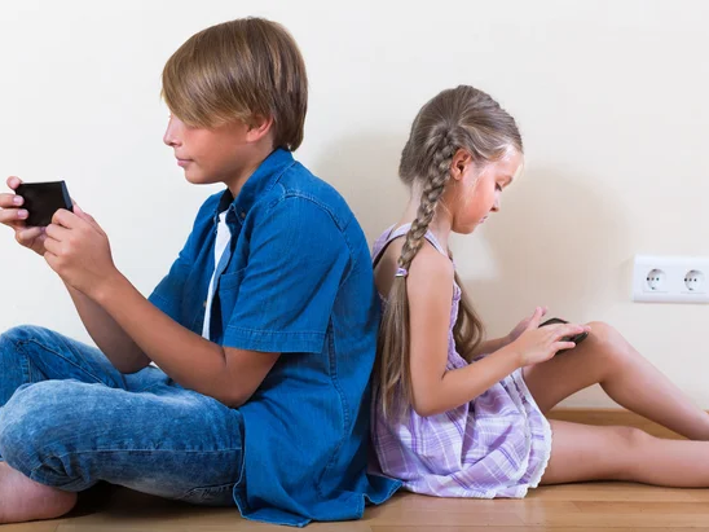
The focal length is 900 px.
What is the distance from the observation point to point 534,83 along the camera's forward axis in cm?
157

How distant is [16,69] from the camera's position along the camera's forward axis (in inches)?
57.8

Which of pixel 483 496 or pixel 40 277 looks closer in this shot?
pixel 483 496

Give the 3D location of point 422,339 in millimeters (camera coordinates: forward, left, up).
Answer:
(1237, -93, -101)

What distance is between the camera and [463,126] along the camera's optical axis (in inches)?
51.0

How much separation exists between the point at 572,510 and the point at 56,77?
3.44 feet

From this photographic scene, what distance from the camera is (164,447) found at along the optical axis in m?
1.07

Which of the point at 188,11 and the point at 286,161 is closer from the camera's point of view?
the point at 286,161

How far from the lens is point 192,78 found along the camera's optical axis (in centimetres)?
118

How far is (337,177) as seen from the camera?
1.54 meters

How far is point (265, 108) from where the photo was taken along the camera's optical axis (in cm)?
119

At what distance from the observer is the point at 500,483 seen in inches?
50.8

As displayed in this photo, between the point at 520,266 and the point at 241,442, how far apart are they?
26.9 inches

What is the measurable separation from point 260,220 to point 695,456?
0.75 m

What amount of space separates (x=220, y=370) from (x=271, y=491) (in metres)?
0.16

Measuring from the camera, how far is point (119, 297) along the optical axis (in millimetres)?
1089

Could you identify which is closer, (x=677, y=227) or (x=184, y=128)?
(x=184, y=128)

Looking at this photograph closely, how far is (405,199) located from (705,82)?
586 mm

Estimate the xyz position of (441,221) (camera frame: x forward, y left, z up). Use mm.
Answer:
(1318, -128, 64)

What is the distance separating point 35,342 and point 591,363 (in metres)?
0.82

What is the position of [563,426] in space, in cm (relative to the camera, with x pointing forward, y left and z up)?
(135, -31, -24)
